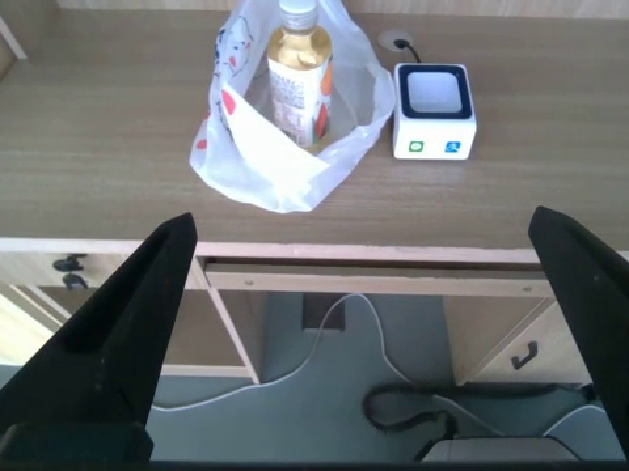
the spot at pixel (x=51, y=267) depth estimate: 54.8 centimetres
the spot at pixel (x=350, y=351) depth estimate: 113.9 centimetres
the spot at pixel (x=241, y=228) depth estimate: 49.2 centimetres
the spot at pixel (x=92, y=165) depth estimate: 54.5 centimetres
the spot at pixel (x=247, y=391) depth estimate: 108.5 centimetres
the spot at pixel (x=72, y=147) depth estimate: 56.3 centimetres
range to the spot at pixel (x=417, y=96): 53.4 centimetres
